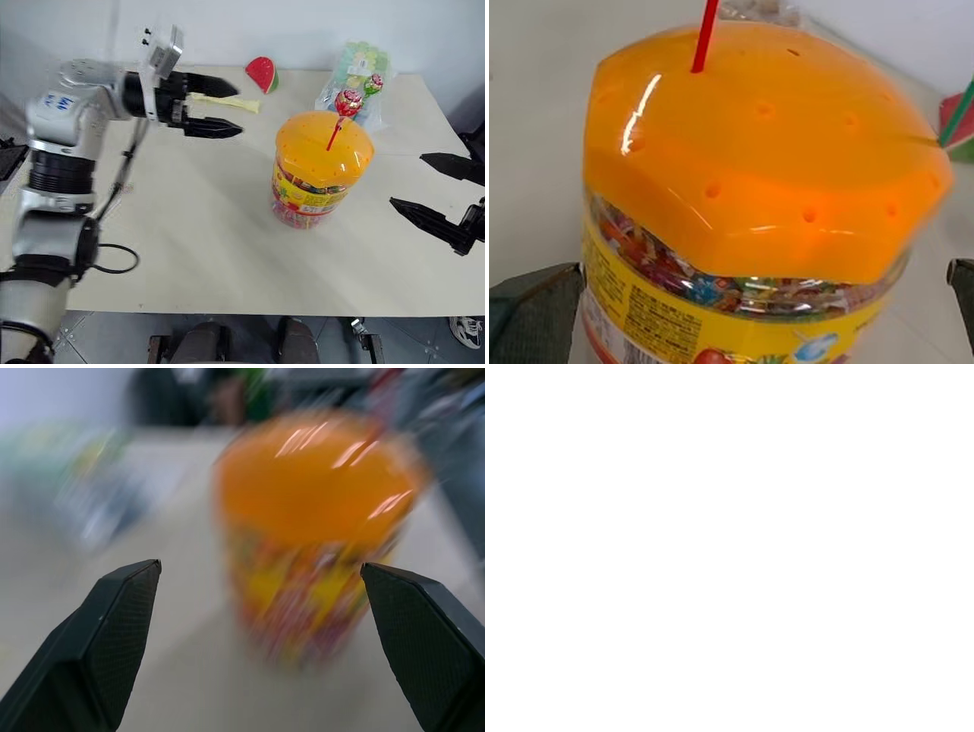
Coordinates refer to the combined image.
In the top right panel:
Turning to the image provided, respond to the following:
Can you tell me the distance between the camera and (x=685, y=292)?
0.173 meters

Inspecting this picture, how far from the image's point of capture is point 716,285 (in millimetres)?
171

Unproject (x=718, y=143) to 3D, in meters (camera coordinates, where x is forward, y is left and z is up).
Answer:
(0.160, 0.004, 0.011)

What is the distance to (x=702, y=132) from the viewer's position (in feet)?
0.534

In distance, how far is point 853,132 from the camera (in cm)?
17.3

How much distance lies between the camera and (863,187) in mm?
159

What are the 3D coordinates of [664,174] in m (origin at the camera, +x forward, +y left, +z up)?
(0.158, 0.019, 0.002)

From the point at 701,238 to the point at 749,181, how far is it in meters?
0.021

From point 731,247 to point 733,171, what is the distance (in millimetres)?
22

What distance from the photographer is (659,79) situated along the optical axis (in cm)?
17.9

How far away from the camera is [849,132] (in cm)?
17.2

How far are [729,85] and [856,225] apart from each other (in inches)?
2.40

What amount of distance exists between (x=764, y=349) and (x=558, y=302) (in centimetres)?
11.1

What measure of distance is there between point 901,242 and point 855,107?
4.8cm

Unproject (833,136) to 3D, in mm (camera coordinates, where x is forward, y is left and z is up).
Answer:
(169, -32, 14)

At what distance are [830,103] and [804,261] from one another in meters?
0.055

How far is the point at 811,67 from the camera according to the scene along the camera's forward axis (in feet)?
0.635

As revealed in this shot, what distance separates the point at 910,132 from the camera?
185mm
